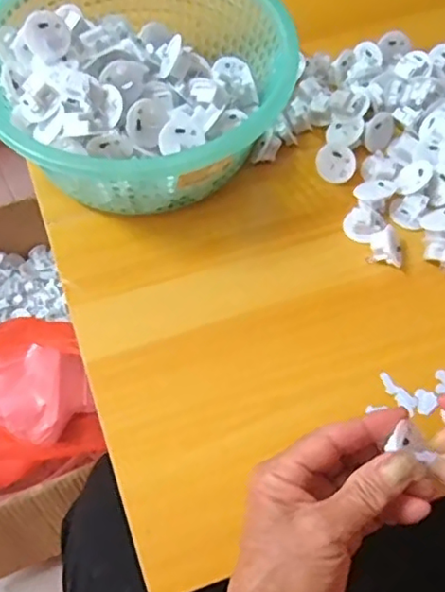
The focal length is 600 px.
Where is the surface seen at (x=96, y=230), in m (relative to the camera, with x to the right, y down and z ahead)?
(-0.101, -0.052, 0.481)

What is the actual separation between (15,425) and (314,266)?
51.2 cm

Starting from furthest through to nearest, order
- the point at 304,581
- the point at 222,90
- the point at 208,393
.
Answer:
the point at 222,90 > the point at 208,393 > the point at 304,581

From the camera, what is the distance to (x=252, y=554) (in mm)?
300

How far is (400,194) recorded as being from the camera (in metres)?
0.494

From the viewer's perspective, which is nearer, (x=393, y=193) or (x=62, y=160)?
(x=62, y=160)

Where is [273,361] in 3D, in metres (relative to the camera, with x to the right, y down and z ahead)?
(0.036, 0.047, 0.428)

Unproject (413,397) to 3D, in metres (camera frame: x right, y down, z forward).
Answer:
(0.133, 0.071, 0.417)

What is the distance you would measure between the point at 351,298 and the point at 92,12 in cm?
33.6

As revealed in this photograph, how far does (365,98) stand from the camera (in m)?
0.521

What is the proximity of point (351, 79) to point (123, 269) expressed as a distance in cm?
26.5

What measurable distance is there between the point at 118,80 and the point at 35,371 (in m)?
0.483

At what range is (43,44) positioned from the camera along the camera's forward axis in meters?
0.445

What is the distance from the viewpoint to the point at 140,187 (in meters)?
0.442

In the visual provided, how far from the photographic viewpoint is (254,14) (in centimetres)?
50.9

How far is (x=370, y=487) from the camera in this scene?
1.010 feet

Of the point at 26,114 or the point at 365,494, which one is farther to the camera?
the point at 26,114

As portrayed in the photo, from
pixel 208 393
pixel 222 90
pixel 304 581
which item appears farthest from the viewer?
pixel 222 90

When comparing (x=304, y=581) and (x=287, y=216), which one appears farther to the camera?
(x=287, y=216)

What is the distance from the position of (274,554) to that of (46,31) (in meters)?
0.382

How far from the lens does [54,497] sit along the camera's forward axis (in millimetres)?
711

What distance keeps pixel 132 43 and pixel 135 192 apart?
12.5cm

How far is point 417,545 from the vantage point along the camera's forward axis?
0.490 meters
